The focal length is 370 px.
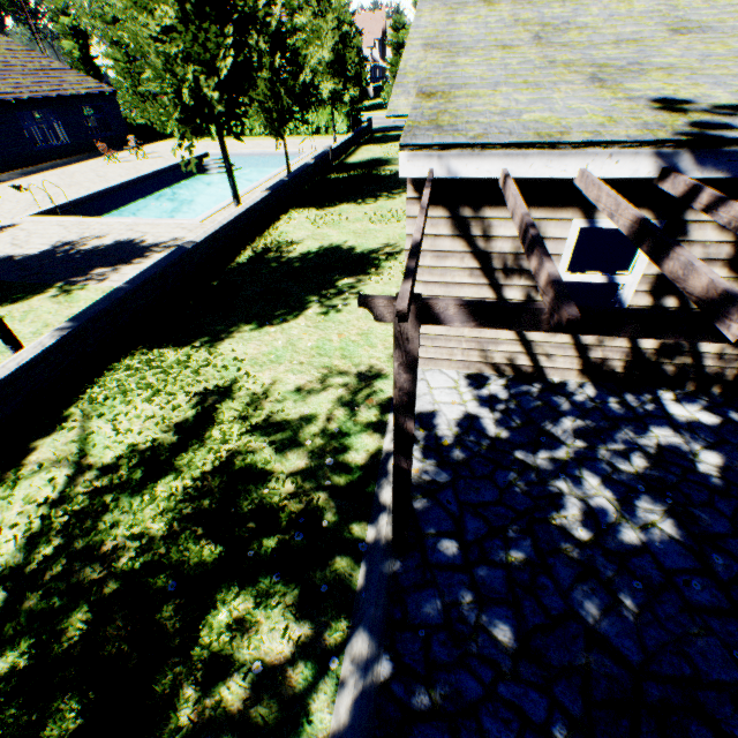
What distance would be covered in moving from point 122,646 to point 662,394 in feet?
24.9

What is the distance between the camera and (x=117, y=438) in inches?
216

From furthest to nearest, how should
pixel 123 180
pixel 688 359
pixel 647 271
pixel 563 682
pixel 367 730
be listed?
pixel 123 180 > pixel 688 359 > pixel 647 271 > pixel 563 682 > pixel 367 730

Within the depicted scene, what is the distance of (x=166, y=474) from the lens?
16.1 ft

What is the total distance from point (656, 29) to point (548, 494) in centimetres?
933

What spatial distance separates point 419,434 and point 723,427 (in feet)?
14.1

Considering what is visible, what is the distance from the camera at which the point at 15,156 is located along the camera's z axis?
901 inches

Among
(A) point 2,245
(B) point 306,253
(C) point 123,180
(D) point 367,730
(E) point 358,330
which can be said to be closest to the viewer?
(D) point 367,730

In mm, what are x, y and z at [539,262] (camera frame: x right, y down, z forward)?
(1045, -655, 2268)

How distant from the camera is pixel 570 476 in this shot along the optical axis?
469 cm

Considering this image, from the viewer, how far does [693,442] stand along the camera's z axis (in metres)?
5.04

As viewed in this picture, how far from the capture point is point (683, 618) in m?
3.47

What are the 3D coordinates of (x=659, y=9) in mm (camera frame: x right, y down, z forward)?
(6162, -7632, 7840)

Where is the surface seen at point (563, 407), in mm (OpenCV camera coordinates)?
(2962, 589, 5625)

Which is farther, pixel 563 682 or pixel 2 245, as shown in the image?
pixel 2 245

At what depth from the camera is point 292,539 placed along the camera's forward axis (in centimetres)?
420

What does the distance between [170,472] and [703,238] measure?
7364 millimetres

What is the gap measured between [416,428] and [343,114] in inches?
1231

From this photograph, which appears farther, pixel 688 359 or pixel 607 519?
pixel 688 359

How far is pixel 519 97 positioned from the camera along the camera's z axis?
4922 millimetres

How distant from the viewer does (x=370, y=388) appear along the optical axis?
614 cm

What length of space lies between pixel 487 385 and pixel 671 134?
370 centimetres

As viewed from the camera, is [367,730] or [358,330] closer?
[367,730]
